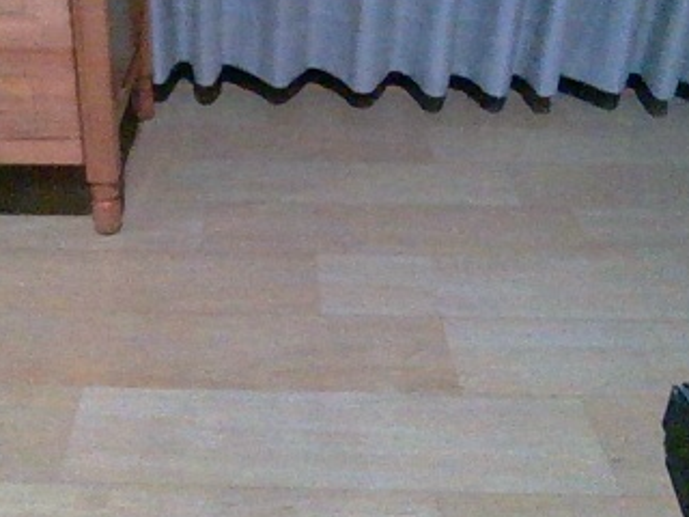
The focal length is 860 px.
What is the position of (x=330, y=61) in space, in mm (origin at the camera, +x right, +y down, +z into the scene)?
(-24, -308, 1336)

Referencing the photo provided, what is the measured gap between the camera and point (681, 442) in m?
0.104

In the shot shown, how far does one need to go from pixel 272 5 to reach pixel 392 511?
31.28 inches

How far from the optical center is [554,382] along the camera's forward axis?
0.944 metres

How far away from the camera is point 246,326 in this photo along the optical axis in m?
0.986

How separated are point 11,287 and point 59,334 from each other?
0.117 m

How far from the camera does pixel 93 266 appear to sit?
106.0 centimetres

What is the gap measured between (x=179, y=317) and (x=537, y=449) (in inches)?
16.31

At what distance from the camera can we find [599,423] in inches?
35.38

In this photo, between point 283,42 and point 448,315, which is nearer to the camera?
point 448,315

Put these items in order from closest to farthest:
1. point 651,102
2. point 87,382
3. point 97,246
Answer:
point 87,382 < point 97,246 < point 651,102

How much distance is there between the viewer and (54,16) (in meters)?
0.886

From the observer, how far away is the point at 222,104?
1.460 m

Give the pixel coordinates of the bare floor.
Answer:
(519, 281)

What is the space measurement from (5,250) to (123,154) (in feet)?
0.919

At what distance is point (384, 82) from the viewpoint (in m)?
1.531

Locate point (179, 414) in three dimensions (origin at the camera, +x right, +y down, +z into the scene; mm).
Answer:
(-167, 157, 859)

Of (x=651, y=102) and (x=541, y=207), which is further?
(x=651, y=102)
